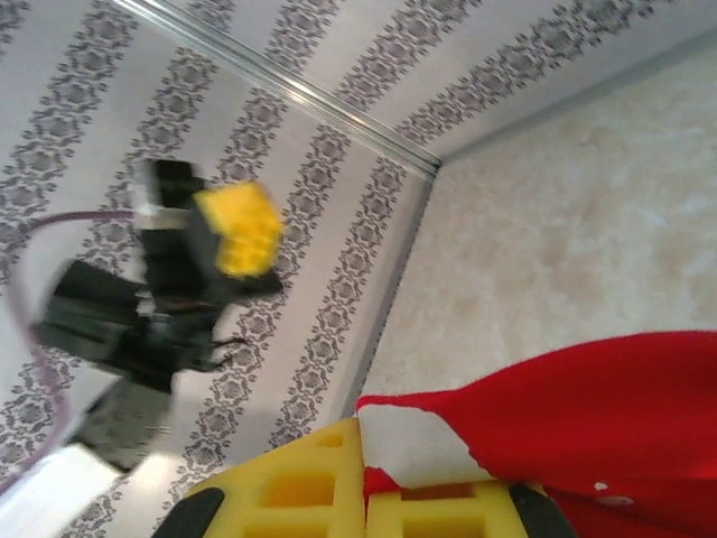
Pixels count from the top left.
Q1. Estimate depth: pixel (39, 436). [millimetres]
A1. 662 mm

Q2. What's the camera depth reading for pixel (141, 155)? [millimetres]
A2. 721 mm

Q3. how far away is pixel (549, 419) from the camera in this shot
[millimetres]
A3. 70 mm

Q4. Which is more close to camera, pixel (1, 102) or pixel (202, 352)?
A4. pixel (202, 352)

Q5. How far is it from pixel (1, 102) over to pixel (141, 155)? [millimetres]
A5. 196 mm

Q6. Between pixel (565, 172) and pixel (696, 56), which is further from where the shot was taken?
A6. pixel (565, 172)

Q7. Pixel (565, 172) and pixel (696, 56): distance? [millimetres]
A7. 157 mm

